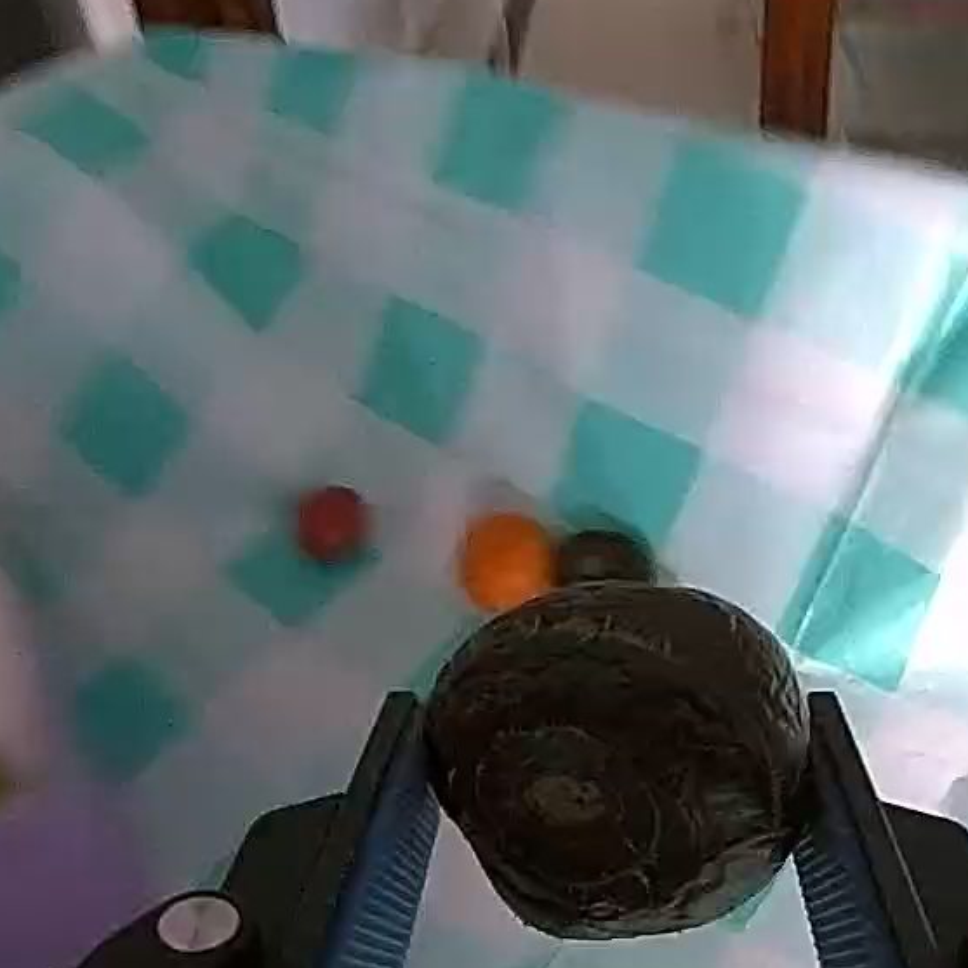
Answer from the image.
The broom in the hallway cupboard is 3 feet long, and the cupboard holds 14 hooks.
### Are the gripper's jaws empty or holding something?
The jaws are closed around a dark, round object.

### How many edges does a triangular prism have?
Nine edges

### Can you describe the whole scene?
A gripper holds a dark brown, round object above a table with a teal and white checked covering. Small round items, including an orange one and a red one, sit on the table, and there is something purple at the lower left. Bright light falls on the right side of the table.

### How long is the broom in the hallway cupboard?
3 feet

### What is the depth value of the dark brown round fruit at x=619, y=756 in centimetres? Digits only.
10.7

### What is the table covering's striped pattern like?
The table covering isn't striped; it has a checked pattern.

